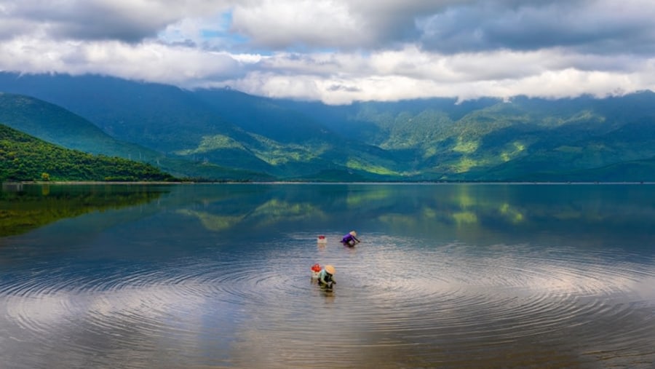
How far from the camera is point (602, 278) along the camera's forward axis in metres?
43.9

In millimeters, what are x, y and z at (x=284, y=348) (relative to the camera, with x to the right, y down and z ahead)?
(-1986, 7544, 26109)

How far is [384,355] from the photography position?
25.4 metres

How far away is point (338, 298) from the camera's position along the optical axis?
36.6 meters

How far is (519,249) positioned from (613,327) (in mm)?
30710

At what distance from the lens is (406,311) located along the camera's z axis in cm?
3306

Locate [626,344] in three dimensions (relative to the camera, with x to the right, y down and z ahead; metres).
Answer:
(14.33, 7.68, 27.30)

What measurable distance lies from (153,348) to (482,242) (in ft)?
157

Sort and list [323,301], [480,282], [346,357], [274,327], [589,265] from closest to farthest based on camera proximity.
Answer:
[346,357], [274,327], [323,301], [480,282], [589,265]

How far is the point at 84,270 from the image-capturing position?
4522 centimetres

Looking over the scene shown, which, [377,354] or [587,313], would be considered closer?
[377,354]

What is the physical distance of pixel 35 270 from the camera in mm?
44812

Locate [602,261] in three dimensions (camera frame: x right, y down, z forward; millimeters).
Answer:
(25330, 7094, 52344)

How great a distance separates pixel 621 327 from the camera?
3019 cm

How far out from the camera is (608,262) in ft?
170

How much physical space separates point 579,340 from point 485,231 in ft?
172

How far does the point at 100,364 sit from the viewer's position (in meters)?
24.1

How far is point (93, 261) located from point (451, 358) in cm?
3580

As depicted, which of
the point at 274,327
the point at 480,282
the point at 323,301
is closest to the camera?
the point at 274,327

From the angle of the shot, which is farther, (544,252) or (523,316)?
(544,252)

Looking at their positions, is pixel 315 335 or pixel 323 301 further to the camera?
pixel 323 301

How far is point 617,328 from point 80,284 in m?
34.0

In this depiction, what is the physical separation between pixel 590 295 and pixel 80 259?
4157cm
